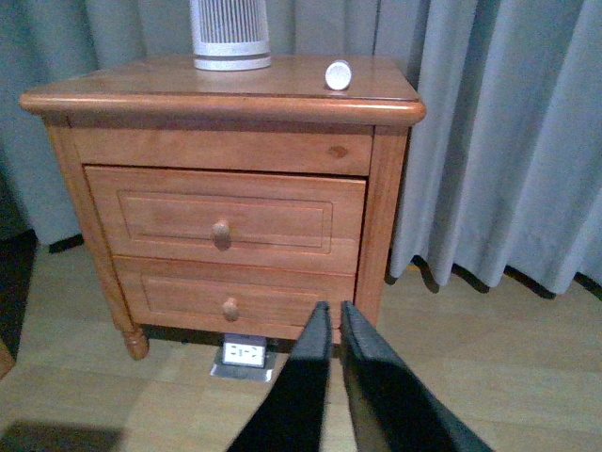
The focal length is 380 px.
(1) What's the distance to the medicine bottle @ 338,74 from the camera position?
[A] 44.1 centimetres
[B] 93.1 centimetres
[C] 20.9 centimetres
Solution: [A] 44.1 centimetres
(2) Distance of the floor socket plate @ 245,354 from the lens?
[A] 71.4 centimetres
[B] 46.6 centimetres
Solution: [A] 71.4 centimetres
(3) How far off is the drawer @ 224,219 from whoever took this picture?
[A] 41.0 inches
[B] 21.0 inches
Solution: [B] 21.0 inches
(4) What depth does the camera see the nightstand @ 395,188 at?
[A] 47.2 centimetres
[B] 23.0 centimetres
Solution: [A] 47.2 centimetres
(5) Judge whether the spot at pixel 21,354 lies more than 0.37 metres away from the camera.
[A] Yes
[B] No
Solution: [A] Yes
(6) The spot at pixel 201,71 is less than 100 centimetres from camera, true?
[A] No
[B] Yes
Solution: [B] Yes
